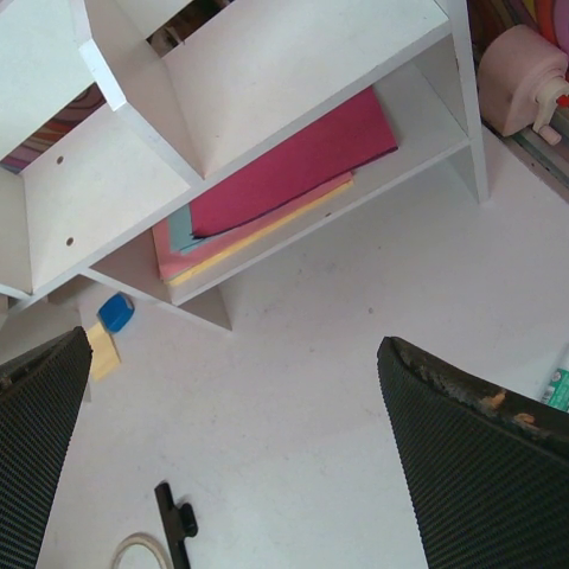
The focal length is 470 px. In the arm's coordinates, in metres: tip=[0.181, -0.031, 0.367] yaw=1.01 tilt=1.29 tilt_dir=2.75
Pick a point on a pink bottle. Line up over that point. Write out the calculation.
Pink bottle: at (522, 68)
Where the gripper would land: (428, 428)
Offset right in the picture: about 0.135 m
Offset up in the picture: about 0.310 m
Picture right, in the arm's axes = (cos(yaw), sin(yaw)) = (cos(1.01), sin(1.01)) = (0.532, 0.847)
Picture up, in the arm's axes = (-sin(yaw), cos(yaw)) = (-0.847, 0.532)
Move = offset right * picture right + offset up * picture up = 0.135 * (0.532, 0.847) + 0.310 * (-0.847, 0.532) = (-0.191, 0.279) m
Target = tip + move = (0.181, -0.031) + (-0.191, 0.279) = (-0.010, 0.248) m
Length of the move = sqrt((-0.191)^2 + 0.279^2) = 0.338 m
Already lined up (within 0.02 m)? 0.338 >= 0.02, so no
